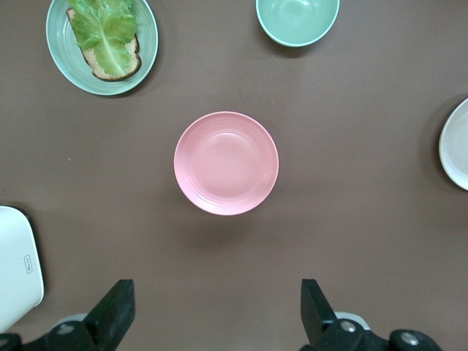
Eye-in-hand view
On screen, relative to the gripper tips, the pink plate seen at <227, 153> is higher.
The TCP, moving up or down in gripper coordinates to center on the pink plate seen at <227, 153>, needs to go 3 in up.
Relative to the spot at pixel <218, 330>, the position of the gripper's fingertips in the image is higher.
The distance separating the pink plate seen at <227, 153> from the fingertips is 16 in.
